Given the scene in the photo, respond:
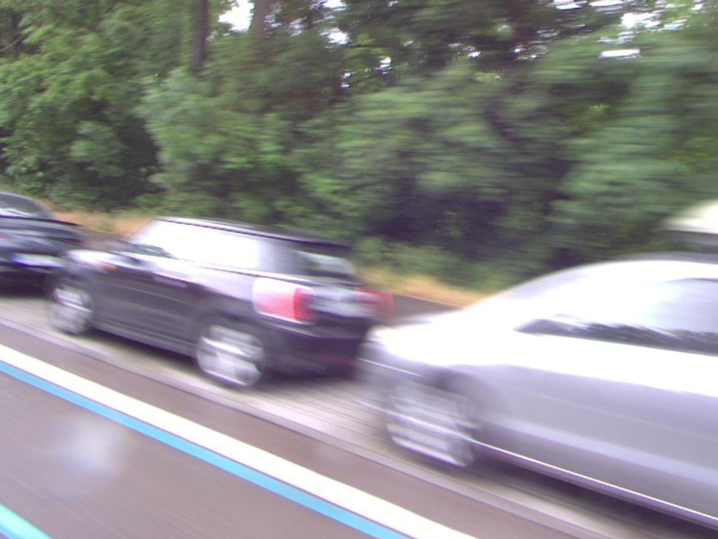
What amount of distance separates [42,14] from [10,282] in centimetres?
1642

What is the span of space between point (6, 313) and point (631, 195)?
839 centimetres

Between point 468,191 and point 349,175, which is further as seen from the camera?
point 349,175

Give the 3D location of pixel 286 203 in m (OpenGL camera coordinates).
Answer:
(-1.71, 1.57, -16.29)

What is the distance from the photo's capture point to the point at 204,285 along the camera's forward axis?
611 centimetres

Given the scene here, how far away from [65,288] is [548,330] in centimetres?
554

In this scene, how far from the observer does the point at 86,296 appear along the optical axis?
7.21 meters

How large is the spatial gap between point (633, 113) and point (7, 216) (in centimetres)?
929

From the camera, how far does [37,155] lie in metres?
23.6

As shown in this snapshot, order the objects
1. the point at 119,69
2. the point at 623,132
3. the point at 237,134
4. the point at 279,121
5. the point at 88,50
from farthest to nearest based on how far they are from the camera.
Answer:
the point at 119,69 → the point at 88,50 → the point at 279,121 → the point at 237,134 → the point at 623,132

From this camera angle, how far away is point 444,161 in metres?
10.9

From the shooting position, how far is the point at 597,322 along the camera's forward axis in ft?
16.9

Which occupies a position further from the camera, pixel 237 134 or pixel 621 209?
pixel 237 134

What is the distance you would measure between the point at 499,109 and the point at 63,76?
47.8ft

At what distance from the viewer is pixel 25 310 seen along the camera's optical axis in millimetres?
8844

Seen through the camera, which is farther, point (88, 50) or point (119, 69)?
point (119, 69)

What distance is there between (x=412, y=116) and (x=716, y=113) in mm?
4877

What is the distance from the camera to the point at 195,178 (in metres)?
18.4

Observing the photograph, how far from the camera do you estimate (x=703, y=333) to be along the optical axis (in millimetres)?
3401

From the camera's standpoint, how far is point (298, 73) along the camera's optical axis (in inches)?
693

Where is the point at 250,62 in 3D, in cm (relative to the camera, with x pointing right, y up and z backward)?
(-281, 532, -1764)

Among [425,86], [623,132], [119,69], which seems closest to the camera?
[623,132]

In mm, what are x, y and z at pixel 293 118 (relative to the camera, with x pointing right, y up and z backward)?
(-1727, 3932, -17848)
